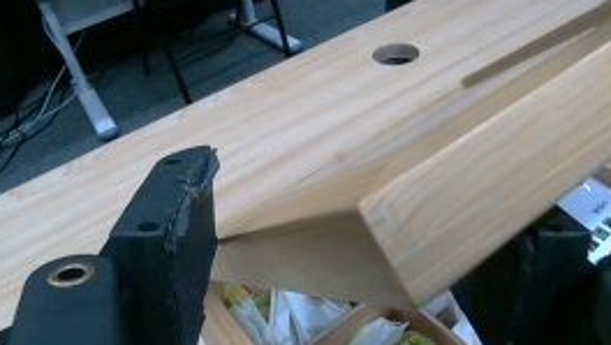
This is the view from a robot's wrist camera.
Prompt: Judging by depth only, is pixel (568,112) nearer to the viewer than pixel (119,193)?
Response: yes

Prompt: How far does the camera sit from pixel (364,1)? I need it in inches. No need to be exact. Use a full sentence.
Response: The distance from the camera to pixel (364,1) is 94 in.

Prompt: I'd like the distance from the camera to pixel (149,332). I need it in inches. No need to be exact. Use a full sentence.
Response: The distance between the lens and pixel (149,332) is 3 in.

